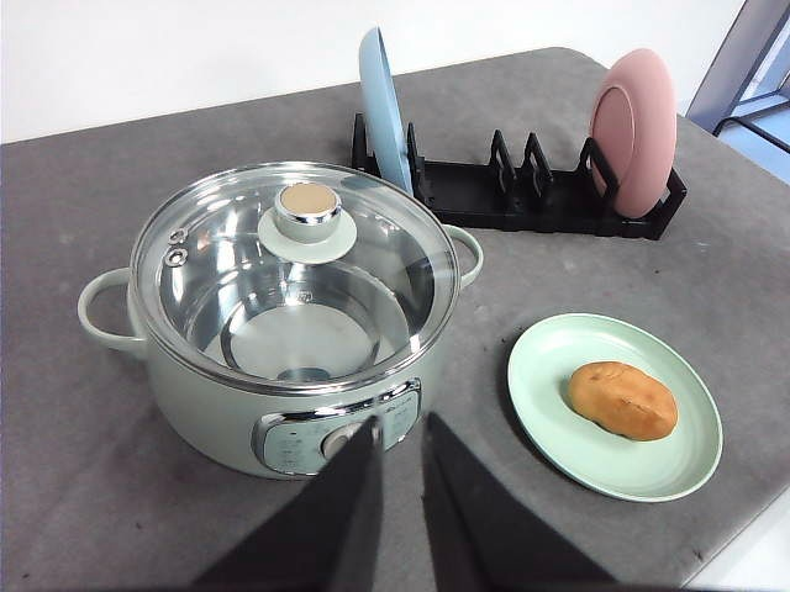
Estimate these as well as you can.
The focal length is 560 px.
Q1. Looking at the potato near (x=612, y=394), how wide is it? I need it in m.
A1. 0.059 metres

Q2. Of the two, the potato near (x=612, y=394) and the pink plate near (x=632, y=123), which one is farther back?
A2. the pink plate

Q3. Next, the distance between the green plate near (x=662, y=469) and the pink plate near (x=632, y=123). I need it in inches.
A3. 14.7 inches

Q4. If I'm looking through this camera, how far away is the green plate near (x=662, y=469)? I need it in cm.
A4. 49.9 centimetres

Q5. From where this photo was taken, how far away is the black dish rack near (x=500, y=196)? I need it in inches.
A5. 28.9 inches

